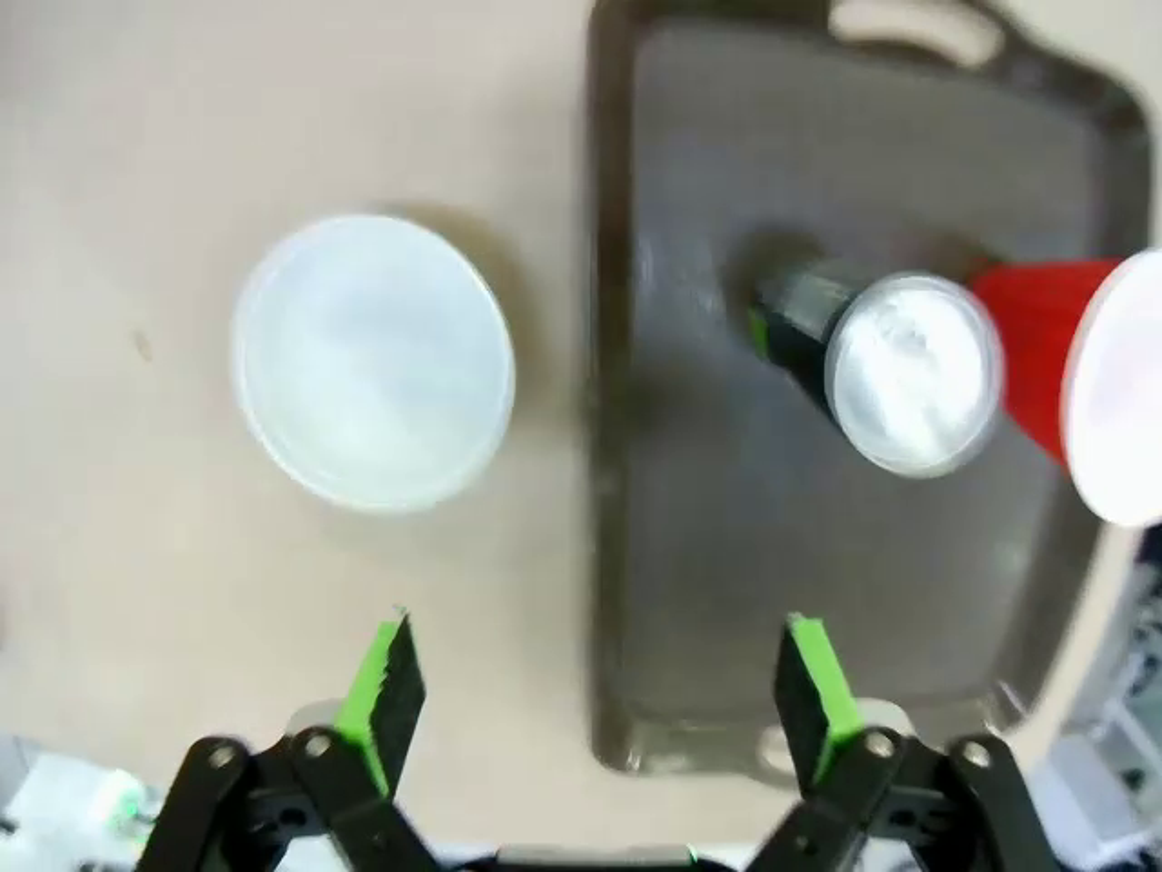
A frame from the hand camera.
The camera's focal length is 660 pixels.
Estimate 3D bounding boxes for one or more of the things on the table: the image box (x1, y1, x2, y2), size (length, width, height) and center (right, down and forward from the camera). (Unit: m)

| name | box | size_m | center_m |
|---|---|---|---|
| white bowl | [232, 214, 516, 512] | [0.123, 0.107, 0.044] | [-0.087, -0.032, 0.265] |

